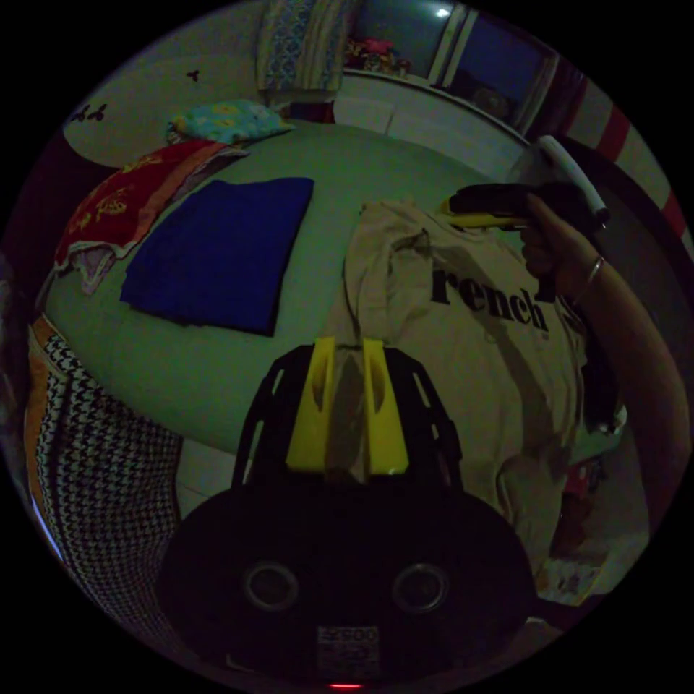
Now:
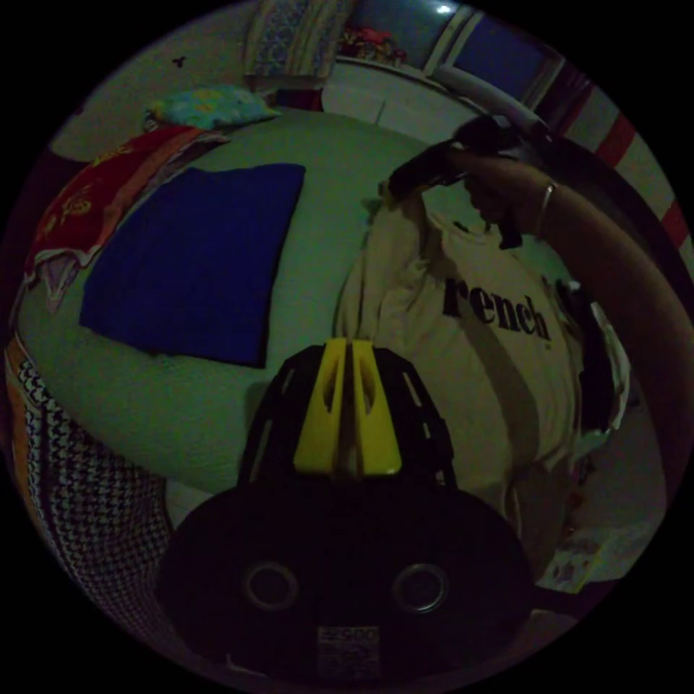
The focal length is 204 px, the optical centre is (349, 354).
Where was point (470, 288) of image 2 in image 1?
[460, 279]
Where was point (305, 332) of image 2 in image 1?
[308, 311]
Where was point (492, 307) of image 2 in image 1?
[483, 297]
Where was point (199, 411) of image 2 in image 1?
[217, 371]
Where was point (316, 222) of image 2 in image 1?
[322, 226]
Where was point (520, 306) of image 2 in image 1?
[514, 297]
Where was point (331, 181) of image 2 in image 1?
[336, 192]
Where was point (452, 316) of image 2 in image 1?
[440, 303]
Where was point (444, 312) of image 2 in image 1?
[432, 299]
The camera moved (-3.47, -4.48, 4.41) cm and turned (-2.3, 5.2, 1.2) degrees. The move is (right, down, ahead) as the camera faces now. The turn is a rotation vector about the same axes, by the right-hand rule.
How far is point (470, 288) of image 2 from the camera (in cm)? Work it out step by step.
Same point in image 1: (460, 279)
Lens distortion: too large to triangulate
Estimated depth ≈ 32.0 cm
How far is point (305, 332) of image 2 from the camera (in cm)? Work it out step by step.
Same point in image 1: (308, 311)
Lens distortion: small
With the camera's turn undone = (308, 311) rotated by (2.3, -5.2, -1.2) degrees = (287, 302)
Parallax in y = 302 − 332 = -30 px
Pixels from centre = 302 − 354 = -52 px
Depth = (focal length × move down − pixels from centre × move ahead) / parallax = (204 × (-4.48) − (-52) × 4.41) / (-30) = (-913.92 − (-229.32)) / (-30) = -684.6 / (-30) = 22.8 cm
